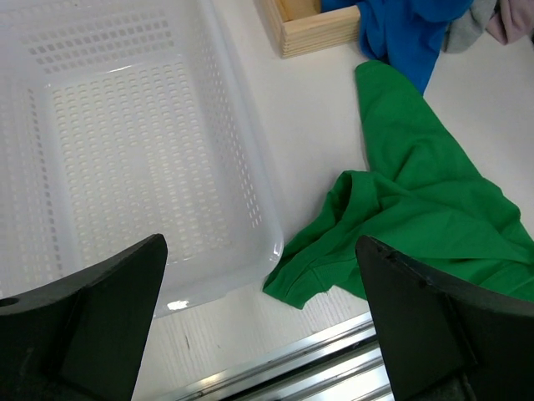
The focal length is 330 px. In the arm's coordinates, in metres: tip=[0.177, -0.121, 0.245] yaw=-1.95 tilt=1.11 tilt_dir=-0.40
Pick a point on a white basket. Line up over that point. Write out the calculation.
White basket: at (179, 302)
Where the gripper would land: (256, 264)
Gap right in the picture: about -0.062 m
Gap up in the picture: about -0.032 m
Picture right, in the arm's axes = (cos(yaw), sin(yaw)) = (cos(-1.95), sin(-1.95)) = (-0.370, -0.929)
Picture up, in the arm's axes = (-sin(yaw), cos(yaw)) = (0.929, -0.370)
Move = gap right * picture right + gap up * picture up = -0.062 * (-0.370, -0.929) + (-0.032) * (0.929, -0.370) = (-0.007, 0.069) m
New position = tip + move = (0.177, -0.121) + (-0.007, 0.069) = (0.170, -0.052) m
Length of the move = sqrt((-0.007)^2 + 0.069^2) = 0.069 m
Lined up before moving (within 0.02 m)? 0.069 >= 0.02, so no
